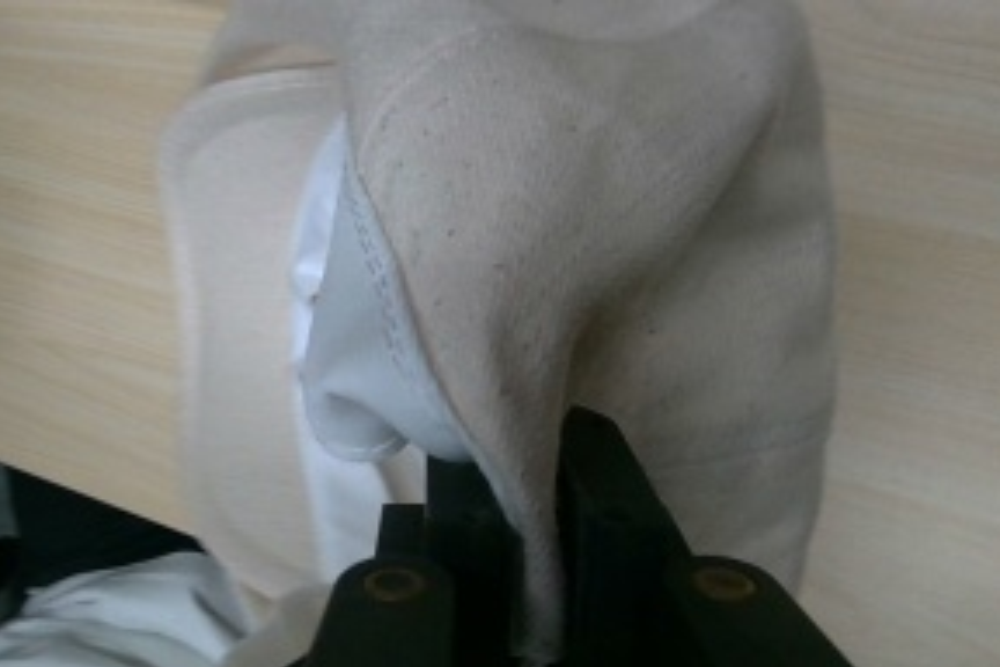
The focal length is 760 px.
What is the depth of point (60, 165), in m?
0.316
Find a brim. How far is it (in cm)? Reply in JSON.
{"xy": [244, 133], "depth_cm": 27.7}
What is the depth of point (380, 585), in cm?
7.3
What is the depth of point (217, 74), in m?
0.279
